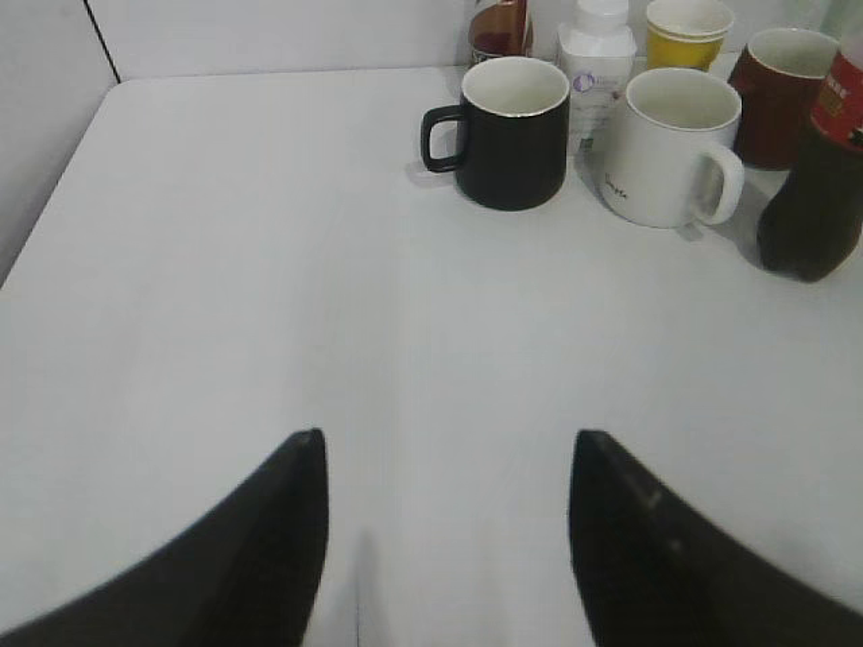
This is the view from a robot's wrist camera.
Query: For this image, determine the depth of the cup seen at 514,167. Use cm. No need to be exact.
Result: 47
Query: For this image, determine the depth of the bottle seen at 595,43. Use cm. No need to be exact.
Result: 51
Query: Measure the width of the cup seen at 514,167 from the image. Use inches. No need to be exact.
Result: 4
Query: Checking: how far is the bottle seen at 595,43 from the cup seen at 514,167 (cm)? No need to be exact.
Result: 13
